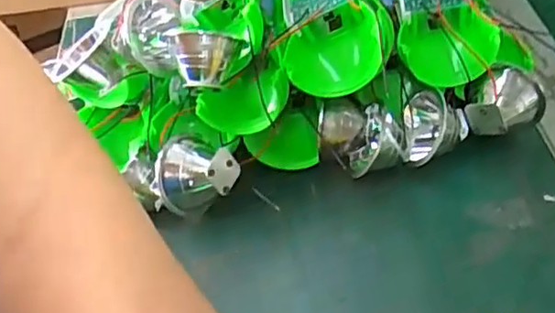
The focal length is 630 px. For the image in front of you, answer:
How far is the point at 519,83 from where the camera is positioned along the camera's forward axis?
1.102ft

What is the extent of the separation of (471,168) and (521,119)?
0.126 feet

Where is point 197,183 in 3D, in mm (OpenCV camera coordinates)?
(-40, 14, 319)

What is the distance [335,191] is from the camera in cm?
33.6

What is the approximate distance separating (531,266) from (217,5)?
0.211m

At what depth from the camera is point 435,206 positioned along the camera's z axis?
1.070 feet

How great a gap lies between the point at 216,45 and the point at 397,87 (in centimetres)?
10.8

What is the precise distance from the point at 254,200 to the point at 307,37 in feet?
0.298

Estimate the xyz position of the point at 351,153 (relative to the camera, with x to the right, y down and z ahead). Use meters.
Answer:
(0.040, -0.002, 0.343)

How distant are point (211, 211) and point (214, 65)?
78 mm

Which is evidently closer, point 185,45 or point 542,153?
point 185,45

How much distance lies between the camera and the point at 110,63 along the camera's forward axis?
0.344m

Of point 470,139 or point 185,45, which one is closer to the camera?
point 185,45

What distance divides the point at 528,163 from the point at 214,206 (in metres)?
0.170

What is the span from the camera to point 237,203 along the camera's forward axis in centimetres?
33.1

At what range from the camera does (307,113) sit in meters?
0.384

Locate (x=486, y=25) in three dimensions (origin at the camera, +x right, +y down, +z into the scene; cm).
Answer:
(11.4, -7.1, 34.1)

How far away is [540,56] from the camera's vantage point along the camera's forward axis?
16.09 inches

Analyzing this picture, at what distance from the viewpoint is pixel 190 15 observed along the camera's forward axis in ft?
1.162

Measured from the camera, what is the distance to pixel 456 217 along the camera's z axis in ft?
1.052

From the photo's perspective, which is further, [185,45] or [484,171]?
[484,171]
